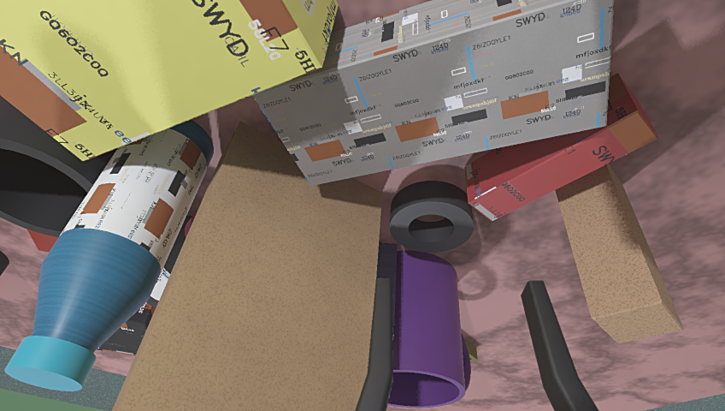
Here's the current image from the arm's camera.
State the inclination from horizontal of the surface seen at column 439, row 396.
around 90 degrees
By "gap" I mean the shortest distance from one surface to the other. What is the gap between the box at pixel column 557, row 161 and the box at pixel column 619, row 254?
around 2.1 centimetres
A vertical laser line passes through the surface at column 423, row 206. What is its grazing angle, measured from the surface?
around 89 degrees
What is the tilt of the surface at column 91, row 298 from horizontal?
around 68 degrees
